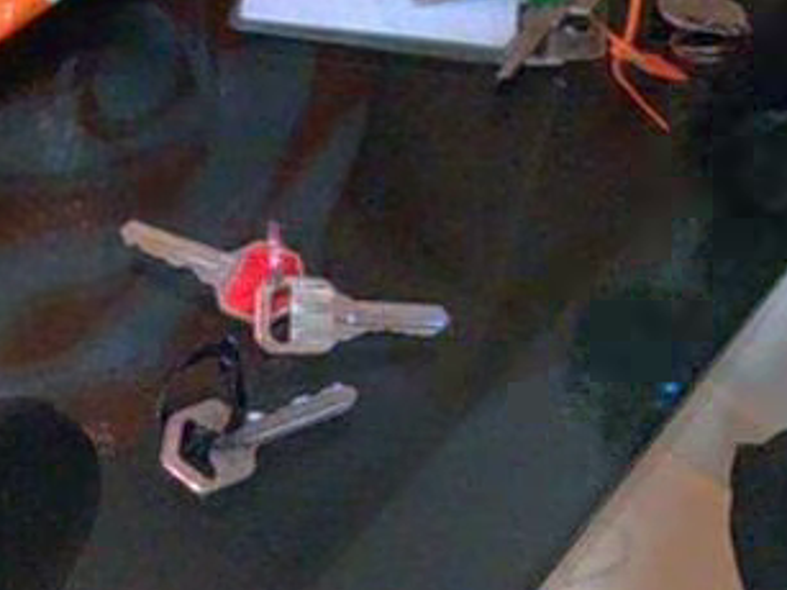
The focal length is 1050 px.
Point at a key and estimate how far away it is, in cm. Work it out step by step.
Location: (306, 316)
Edge pixels: (257, 316), (447, 316)
Apparent span = 447 - 257 = 190 px
Actual span: about 4.6 cm
Distance = focal length * actual span / apparent span = 1050 * 4.6 / 190 = 25.4 cm
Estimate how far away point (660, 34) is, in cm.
30.2
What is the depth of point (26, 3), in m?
0.289
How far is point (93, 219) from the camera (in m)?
0.273
